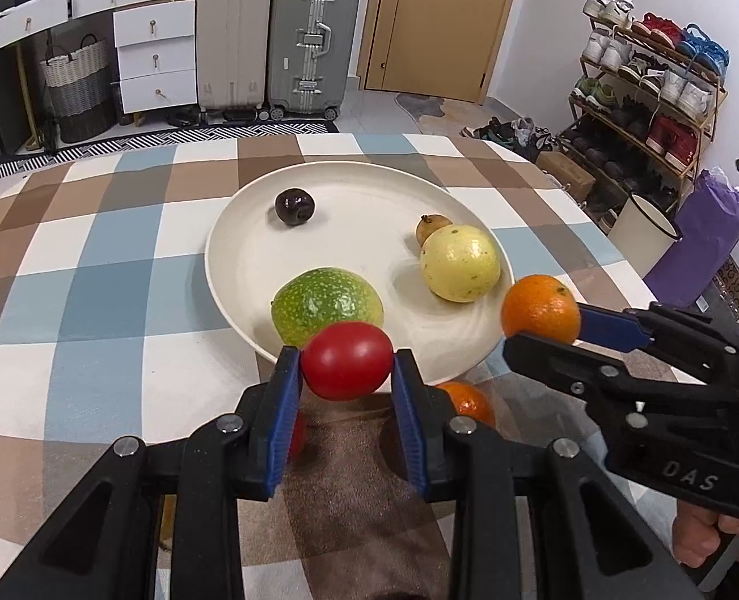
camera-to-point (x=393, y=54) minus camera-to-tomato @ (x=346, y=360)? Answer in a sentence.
Relative to the camera, point (x=393, y=54) is deeper than the tomato @ (x=346, y=360) by 155.2 cm.
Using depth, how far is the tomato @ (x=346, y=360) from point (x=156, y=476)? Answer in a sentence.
Point (x=156, y=476) lies at a distance from the tomato @ (x=346, y=360) of about 6.6 cm.
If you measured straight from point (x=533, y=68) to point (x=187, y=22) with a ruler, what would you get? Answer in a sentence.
The Euclidean distance from point (x=533, y=68) to point (x=187, y=22) measures 191.0 cm.
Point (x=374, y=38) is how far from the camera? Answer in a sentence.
Seen from the camera, point (x=374, y=38) lies at a depth of 155.6 cm.
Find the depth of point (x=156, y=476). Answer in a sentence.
The camera is separated from point (x=156, y=476) by 6.4 cm.
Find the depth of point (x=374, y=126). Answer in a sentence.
Point (x=374, y=126) is at a depth of 145.8 cm.
